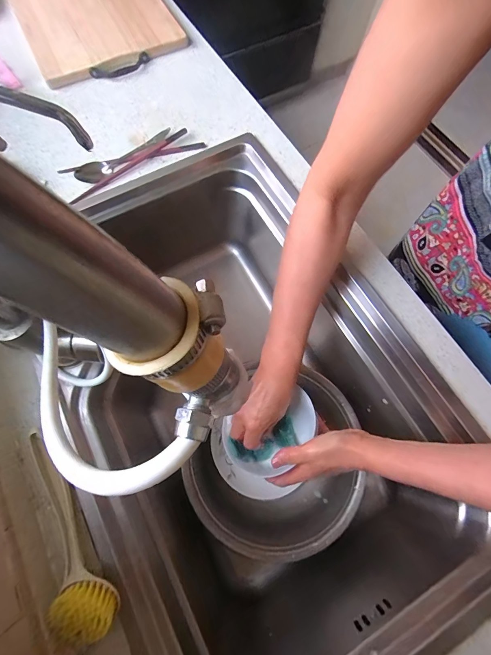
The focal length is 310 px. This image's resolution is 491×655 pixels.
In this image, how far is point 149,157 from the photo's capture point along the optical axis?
49.9 cm

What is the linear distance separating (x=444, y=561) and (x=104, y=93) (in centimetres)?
86.8

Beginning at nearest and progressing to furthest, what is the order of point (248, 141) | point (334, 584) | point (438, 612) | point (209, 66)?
point (438, 612), point (334, 584), point (248, 141), point (209, 66)

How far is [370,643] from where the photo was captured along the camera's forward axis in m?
0.322

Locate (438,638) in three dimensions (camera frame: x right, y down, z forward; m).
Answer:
(0.188, 0.301, 0.315)

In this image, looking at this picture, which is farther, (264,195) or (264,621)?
(264,195)

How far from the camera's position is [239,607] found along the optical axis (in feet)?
1.530

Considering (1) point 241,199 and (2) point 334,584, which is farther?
(1) point 241,199

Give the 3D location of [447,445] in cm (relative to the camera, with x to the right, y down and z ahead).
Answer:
(21.6, 12.6, 34.1)

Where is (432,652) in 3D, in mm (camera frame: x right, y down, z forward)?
(180, 312, 311)

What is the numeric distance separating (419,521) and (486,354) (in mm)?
267

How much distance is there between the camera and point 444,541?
1.247 ft

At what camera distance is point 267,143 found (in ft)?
1.697

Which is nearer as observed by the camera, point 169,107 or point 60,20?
point 169,107

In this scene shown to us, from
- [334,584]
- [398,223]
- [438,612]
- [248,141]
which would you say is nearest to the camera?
[438,612]

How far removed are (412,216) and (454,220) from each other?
554mm

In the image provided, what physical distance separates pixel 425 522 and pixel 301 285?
14.08 inches

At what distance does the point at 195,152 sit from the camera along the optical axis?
0.504 m

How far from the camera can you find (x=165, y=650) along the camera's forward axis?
1.111 feet

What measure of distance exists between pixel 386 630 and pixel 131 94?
844mm

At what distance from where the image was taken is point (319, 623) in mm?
376

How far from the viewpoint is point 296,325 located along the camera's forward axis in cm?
39.2

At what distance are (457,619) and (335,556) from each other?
0.183 metres
